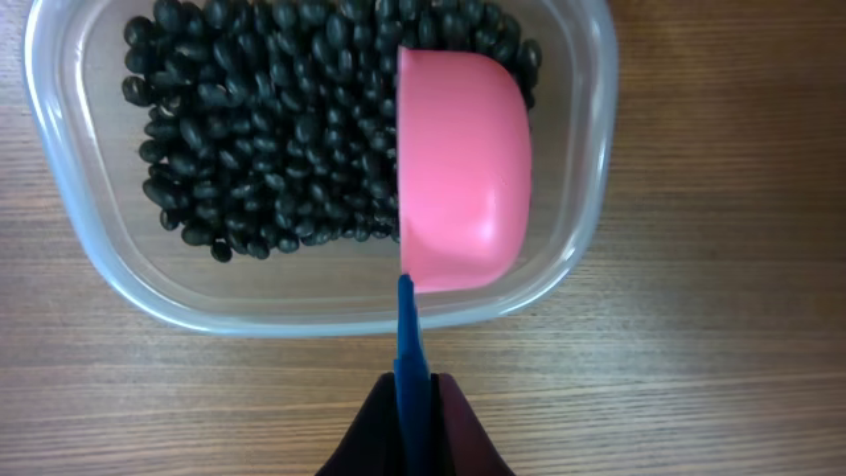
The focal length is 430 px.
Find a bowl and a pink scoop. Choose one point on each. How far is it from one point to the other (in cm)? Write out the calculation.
Bowl: pixel (312, 292), depth ≈ 22.2 cm
Pink scoop: pixel (463, 120), depth ≈ 11.8 cm
Gap in the image plane ≈ 9.1 cm
Depth gap = 22.2 − 11.8 = 10.4 cm
Total distance = √(gap in the image plane² + depth gap²) = √(9.1² + 10.4²) = 13.8 cm
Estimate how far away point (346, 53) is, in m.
0.14
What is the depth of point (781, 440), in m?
0.29
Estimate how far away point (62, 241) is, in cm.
20.2
